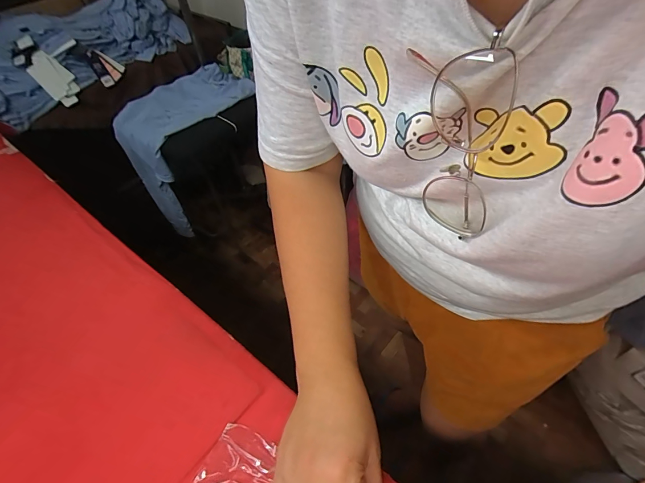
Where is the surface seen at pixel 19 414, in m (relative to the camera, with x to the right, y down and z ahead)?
(-0.347, 0.199, 0.398)

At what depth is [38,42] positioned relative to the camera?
1189 millimetres

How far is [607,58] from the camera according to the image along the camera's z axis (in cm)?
14.3

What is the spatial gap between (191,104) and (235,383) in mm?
1128

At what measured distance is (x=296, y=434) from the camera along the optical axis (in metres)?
0.302

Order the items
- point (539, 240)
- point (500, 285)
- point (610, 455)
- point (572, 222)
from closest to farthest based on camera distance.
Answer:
point (572, 222) → point (539, 240) → point (500, 285) → point (610, 455)

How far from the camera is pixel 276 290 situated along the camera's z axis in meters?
1.562

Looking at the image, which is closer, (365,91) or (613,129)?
(613,129)

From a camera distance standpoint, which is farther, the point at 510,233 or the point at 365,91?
the point at 365,91

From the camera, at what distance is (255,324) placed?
145.1cm

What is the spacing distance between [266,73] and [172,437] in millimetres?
374

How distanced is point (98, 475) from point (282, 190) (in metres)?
0.342

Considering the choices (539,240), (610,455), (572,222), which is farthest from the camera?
(610,455)

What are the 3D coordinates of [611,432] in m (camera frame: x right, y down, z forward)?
(0.820, 0.542, 0.984)

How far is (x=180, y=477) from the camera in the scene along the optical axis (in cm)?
33.9

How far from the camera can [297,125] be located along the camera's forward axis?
1.084 feet

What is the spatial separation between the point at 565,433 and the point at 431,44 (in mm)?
1306

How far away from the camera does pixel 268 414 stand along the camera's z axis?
375 mm

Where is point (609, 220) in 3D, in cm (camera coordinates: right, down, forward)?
(13.8, -1.0, 16.7)

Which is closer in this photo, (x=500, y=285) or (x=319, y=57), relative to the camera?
(x=319, y=57)

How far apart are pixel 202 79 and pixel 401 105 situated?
129.8 cm

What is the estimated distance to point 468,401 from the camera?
21.23 inches

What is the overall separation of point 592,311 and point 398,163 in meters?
0.312
